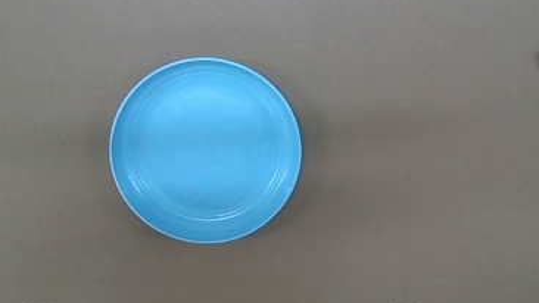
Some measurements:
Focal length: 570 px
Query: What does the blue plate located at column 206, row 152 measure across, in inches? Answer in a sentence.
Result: Width-wise, the blue plate located at column 206, row 152 comes in at 7.9 inches.
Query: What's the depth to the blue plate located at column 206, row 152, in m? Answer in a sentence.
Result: Looking through the camera, the blue plate located at column 206, row 152 is about 0.609 metres away.
